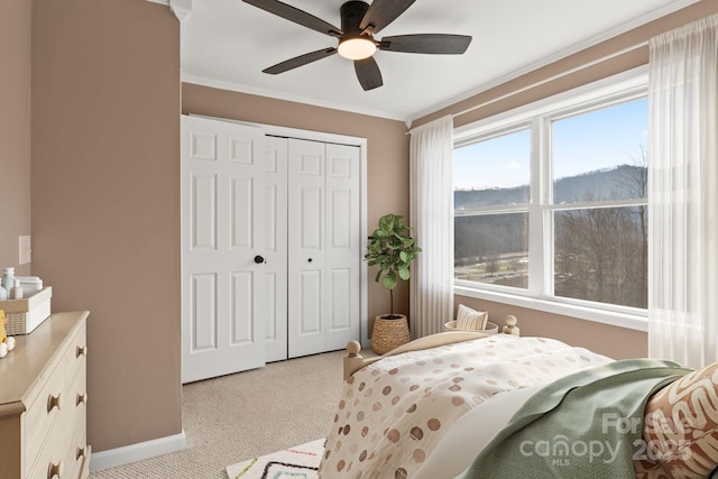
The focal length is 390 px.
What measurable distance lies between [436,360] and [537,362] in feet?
1.31

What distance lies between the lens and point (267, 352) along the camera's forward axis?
12.7 ft

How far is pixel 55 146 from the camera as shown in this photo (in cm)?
206

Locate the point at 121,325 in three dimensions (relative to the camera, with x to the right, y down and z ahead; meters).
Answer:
(-1.33, 0.48, 2.21)

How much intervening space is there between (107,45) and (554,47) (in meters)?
3.00

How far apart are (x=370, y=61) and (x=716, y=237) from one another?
227cm

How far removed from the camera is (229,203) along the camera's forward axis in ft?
11.8

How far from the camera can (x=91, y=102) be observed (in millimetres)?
2135

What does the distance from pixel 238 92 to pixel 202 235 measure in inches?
55.4

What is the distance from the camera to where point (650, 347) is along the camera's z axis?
2.45 meters

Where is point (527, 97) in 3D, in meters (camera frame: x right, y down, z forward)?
(1.44, -1.22, 3.37)

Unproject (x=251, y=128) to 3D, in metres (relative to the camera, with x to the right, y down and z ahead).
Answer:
(-1.00, -1.04, 3.68)

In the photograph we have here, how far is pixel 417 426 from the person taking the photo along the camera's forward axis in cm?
129

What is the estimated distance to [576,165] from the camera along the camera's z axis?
321 centimetres

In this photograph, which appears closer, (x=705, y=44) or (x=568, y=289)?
(x=705, y=44)

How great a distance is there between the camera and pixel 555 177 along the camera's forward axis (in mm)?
3355

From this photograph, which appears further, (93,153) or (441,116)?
(441,116)

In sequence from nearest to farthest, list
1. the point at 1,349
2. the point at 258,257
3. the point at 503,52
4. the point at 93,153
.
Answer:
the point at 1,349, the point at 93,153, the point at 503,52, the point at 258,257

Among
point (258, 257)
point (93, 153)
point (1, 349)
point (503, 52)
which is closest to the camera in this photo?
point (1, 349)

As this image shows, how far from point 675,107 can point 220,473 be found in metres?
3.34

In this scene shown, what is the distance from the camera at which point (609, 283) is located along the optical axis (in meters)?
2.95

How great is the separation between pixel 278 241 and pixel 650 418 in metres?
3.39
